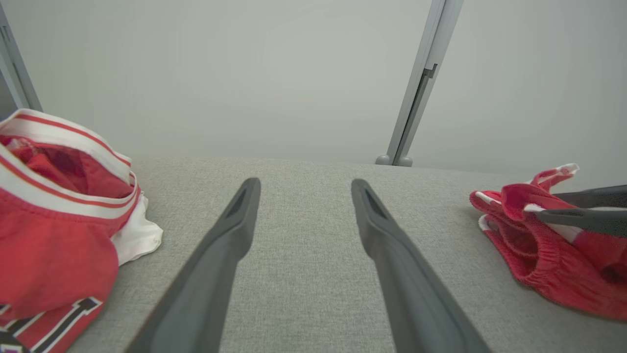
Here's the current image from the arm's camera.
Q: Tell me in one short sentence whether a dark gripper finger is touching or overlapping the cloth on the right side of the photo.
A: Yes, a dark finger reaches in from the right edge and overlaps the cloth there.
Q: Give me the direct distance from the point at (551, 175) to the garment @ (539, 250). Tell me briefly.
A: Looks like 88 millimeters.
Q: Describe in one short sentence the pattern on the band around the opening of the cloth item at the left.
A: The band is white with a red stripe running along it.
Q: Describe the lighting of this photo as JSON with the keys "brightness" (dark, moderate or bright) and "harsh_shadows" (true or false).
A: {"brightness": "bright", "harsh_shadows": false}
